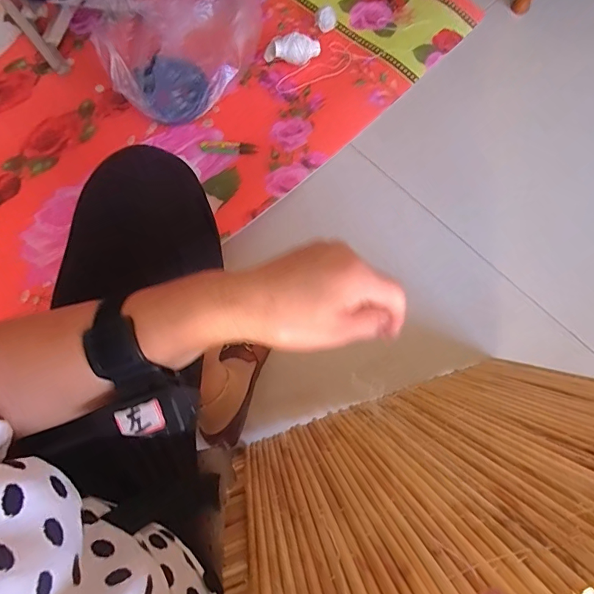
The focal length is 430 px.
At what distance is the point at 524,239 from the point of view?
0.859 meters

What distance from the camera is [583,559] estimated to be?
0.270m

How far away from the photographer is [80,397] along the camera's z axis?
30.4 centimetres

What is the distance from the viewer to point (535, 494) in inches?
13.64

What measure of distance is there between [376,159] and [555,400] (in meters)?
0.582

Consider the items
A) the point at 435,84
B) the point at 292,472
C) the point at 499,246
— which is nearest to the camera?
the point at 292,472

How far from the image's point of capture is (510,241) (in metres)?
0.859

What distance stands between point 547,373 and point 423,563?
40.0 centimetres

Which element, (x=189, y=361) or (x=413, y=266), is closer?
(x=189, y=361)

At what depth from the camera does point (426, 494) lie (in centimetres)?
39.3

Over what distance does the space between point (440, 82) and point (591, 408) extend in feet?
2.540

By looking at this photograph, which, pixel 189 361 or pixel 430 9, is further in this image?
pixel 430 9

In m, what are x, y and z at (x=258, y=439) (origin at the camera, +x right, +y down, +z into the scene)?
(-0.064, 0.235, 0.704)

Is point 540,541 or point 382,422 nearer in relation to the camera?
point 540,541

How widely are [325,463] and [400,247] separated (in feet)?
1.595

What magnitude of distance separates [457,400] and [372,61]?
0.792 meters

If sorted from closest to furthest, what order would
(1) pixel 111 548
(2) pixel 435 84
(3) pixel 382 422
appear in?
1. (1) pixel 111 548
2. (3) pixel 382 422
3. (2) pixel 435 84

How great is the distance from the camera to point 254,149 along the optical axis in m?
0.910

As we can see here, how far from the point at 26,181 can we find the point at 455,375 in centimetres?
93.8

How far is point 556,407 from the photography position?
19.03 inches

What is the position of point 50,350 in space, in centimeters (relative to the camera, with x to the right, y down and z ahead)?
(-16.5, 3.6, 28.6)

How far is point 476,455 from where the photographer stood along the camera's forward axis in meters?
0.431

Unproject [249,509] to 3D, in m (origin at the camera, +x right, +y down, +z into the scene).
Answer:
(-0.053, 0.238, 0.478)
